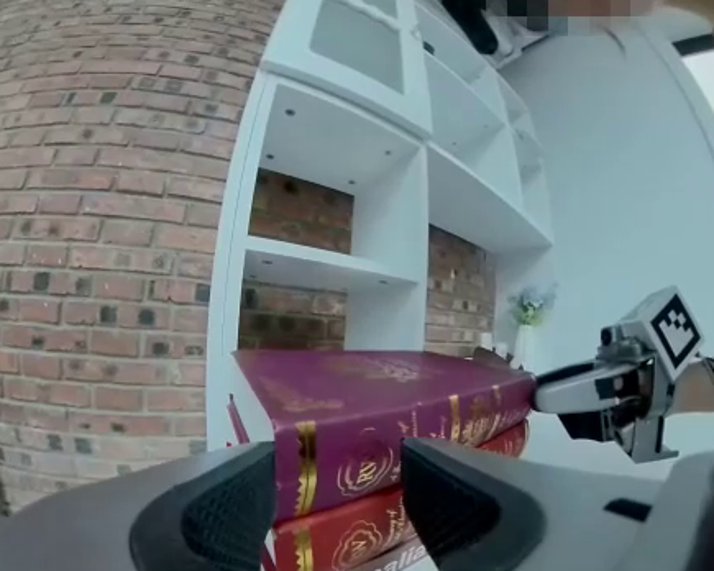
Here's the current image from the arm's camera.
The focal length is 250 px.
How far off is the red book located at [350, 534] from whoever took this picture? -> About 8.4 centimetres.
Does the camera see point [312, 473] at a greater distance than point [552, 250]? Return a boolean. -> False
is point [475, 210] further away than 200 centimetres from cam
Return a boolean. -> False
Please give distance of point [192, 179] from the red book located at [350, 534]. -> Straight line: 66.1 centimetres.
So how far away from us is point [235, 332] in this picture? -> Somewhere near 23.6 centimetres.
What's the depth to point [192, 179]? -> The depth is 49.2 centimetres.
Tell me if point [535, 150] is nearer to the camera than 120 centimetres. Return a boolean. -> True
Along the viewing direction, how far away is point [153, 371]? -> I'd say 40.4 centimetres.
